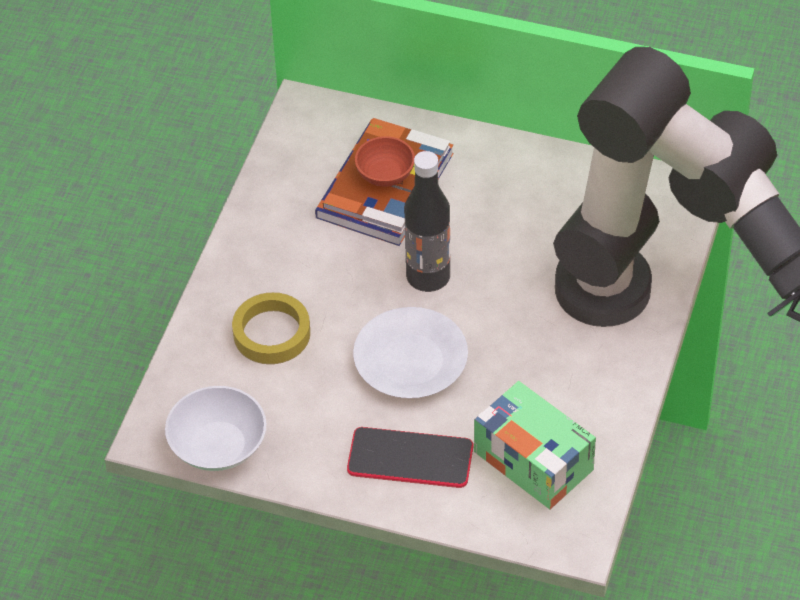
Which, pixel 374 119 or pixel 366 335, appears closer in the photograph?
pixel 366 335

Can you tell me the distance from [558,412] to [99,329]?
1.181 m

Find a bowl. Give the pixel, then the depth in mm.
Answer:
(384, 161), 3460 mm

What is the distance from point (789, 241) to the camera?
3112 mm

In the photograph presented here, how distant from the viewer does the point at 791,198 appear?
13.911 feet

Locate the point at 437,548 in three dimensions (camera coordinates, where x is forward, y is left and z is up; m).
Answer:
(3.119, -0.047, -0.309)

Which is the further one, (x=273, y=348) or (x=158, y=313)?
(x=158, y=313)

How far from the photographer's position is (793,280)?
3.119 meters

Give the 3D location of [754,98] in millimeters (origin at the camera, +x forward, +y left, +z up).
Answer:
(4386, -620, 352)

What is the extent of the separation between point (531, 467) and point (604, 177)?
0.371 meters

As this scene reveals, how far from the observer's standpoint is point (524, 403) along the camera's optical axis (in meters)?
3.150

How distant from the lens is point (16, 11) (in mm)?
4559

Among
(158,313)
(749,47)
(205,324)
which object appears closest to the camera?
(205,324)

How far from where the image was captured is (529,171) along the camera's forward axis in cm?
349.0

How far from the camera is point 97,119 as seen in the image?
14.395 feet

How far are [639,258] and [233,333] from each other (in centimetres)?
54.9

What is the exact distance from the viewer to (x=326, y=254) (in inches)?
134.01

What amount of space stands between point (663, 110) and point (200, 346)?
0.712m
